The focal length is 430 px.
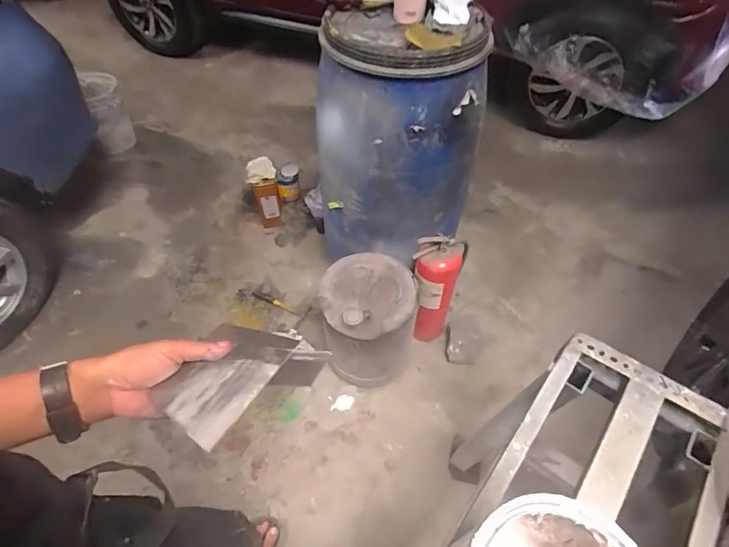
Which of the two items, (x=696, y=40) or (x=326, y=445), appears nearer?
(x=326, y=445)

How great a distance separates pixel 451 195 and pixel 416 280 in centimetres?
28.2

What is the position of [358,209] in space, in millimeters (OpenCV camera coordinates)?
(-19, -199, 1342)

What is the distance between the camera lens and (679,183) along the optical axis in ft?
6.927

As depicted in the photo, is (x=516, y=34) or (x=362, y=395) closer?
(x=362, y=395)

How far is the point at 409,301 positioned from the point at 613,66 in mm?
1564

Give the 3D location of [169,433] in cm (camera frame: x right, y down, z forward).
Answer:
(-65.1, 53.4, 143.1)

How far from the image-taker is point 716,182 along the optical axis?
1999mm

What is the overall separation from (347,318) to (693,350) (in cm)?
112.6

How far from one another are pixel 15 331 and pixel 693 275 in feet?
9.581

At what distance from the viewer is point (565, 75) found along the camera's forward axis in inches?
79.50

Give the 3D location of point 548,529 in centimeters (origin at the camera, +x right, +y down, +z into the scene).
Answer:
(21.0, 29.2, 48.9)

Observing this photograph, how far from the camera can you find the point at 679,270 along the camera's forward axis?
2038mm

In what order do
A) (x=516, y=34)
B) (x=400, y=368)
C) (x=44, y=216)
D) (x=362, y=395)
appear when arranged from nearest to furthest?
(x=400, y=368), (x=362, y=395), (x=44, y=216), (x=516, y=34)

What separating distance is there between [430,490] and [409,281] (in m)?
0.636

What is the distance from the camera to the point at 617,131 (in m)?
2.254

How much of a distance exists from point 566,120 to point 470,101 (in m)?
1.578

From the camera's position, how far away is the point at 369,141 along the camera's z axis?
1113 millimetres

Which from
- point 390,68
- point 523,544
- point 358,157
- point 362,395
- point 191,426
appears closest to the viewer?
point 191,426

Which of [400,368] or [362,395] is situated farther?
[362,395]

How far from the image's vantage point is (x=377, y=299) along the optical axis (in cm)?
129.1

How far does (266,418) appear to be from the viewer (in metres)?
1.495

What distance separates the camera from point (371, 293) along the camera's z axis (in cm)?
130.0
